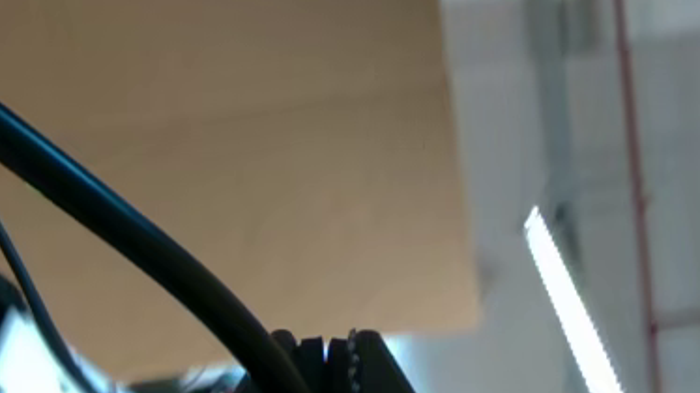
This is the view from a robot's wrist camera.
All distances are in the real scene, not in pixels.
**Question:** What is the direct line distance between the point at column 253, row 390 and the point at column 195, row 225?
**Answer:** About 0.904 m.

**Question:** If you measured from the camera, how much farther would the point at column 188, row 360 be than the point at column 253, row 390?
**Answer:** About 0.911 m further away.

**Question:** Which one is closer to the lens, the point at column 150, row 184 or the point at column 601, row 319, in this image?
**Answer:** The point at column 150, row 184 is nearer.

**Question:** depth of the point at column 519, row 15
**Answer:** Maybe 3.525 m.

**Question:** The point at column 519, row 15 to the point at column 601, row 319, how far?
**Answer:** Estimated: 1.767 m.

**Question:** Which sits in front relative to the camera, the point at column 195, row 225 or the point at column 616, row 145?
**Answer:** The point at column 195, row 225, I think.

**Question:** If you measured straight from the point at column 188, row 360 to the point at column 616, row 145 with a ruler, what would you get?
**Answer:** They're about 2.911 m apart.

